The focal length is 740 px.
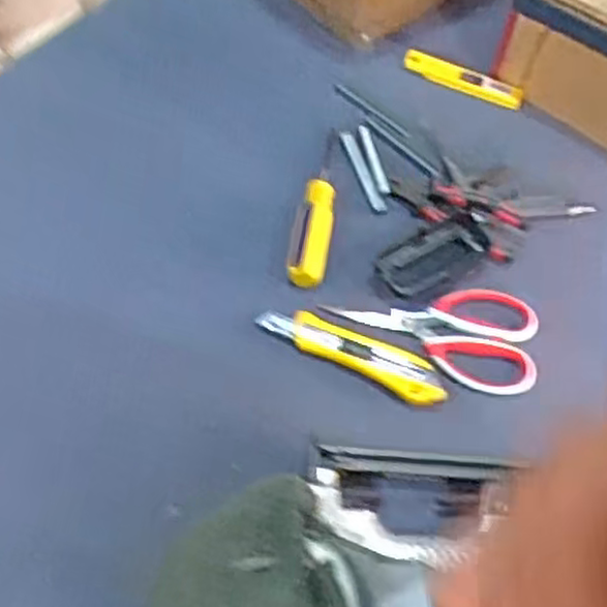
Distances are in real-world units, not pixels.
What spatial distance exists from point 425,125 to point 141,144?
334 mm

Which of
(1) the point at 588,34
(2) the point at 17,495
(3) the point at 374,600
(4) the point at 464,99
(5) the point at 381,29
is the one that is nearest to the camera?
(3) the point at 374,600

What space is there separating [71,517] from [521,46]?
2.042 ft

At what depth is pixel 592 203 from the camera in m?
0.75

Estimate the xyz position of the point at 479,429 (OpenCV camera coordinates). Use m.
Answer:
(0.155, 0.111, 0.657)

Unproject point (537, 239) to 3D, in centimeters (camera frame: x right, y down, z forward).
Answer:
(22.7, -6.2, 72.3)

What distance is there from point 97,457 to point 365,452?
0.22 metres

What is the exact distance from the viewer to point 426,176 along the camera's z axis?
757 mm

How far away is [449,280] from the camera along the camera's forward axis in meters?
0.69

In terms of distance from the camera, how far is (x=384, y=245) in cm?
69.8

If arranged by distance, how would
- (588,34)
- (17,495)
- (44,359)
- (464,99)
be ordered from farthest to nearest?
(464,99), (588,34), (44,359), (17,495)

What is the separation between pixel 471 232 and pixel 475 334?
0.11 m

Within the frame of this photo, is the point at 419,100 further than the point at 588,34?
Yes

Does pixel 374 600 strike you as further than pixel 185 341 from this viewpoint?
No

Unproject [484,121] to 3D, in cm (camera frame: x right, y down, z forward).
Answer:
(19.9, -20.1, 81.7)

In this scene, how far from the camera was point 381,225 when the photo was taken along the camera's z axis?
2.333 ft

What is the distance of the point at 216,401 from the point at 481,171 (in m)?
0.36

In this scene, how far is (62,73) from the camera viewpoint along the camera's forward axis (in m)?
0.87

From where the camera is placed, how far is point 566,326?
0.75 metres

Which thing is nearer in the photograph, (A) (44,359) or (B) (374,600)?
(B) (374,600)

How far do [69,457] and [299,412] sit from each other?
0.642 feet

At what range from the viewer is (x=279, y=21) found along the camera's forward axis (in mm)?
898

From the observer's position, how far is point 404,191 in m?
0.74
